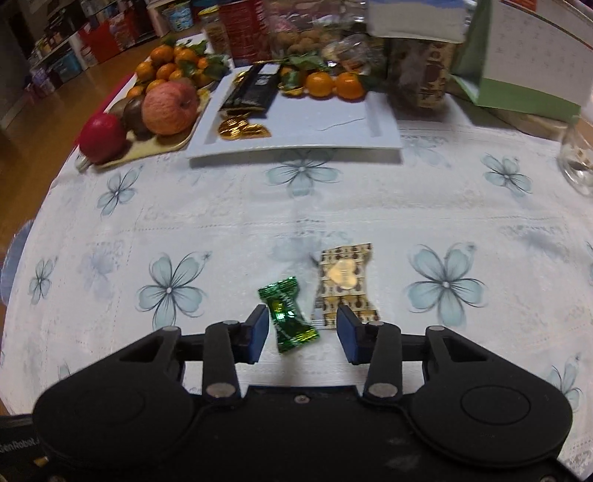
distance camera the white rectangular tray near (334, 126)
Tell me briefly. Roughly 314 mm from the viewpoint.
The green foil candy near (289, 315) closer than 500 mm to the lens? (yes/no) yes
Ranking the gold patterned candy near (345, 282) and the black snack bar near (256, 89) by distance from the camera, which comes out farther? Tell me briefly. Farther: the black snack bar
Figure out whether pixel (529, 169) or pixel (418, 293) is nearer the camera. Tell me briefly. pixel (418, 293)
Let me know the depth of the red fruit near (102, 137). Tell me briefly. 298 mm or so.
What is the distance between the white rectangular tray near (334, 126) and the black snack bar near (256, 89), measured point to point? Tell me briefly. About 125 mm.
What depth does the camera see the apple near (169, 108) at? Tell me briefly. 289 mm or so.
Estimate how far from the lens pixel (302, 243) is. Tell me briefly. Looks like 248 mm.
